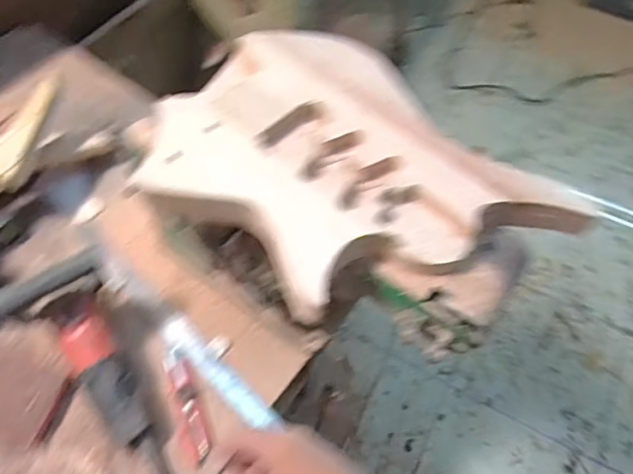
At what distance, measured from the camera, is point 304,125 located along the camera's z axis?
0.54 meters

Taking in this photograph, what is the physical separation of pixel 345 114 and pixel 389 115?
1.81 inches

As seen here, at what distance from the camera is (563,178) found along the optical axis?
183.3cm

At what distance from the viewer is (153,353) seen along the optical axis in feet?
2.27

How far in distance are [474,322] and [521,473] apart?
1052mm

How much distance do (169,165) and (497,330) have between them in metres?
1.24

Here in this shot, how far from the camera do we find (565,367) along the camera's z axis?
4.764 ft

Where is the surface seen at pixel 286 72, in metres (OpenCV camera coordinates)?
(-0.033, -0.181, 0.562)

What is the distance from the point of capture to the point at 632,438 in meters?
1.38

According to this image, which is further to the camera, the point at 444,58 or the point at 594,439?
the point at 444,58

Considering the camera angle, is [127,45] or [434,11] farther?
[434,11]

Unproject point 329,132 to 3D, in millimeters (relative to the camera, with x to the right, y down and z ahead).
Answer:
(13, -109, 534)

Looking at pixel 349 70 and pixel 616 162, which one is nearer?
pixel 349 70

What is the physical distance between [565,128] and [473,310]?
5.177 ft

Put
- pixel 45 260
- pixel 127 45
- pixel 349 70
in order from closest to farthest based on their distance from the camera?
pixel 349 70
pixel 45 260
pixel 127 45

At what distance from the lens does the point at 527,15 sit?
6.893 feet

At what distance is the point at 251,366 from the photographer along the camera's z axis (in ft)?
2.31

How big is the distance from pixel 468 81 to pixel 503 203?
168.7 centimetres

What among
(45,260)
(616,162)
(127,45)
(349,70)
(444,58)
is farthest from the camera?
(444,58)

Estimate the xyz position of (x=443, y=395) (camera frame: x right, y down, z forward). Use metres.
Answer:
(0.335, 0.419, 1.399)

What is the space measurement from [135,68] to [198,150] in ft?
3.24

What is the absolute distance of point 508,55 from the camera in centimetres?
212.1

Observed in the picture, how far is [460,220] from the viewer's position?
0.48 metres
